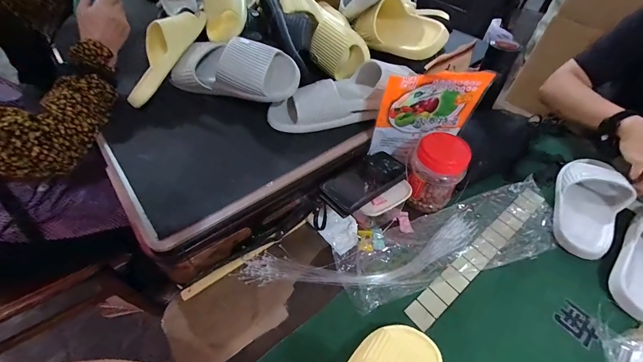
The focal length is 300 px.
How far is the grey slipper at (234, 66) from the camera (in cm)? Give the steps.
Edges: (178, 60), (300, 77)
Real size parallel to the image plane ≈ 23.8 cm
Size in the image = √((300 − 178)² + (77 − 60)²) = 123 px
Depth = focal length × real size ÷ size in the image = 300 × 23.8 ÷ 123 = 58.0 cm
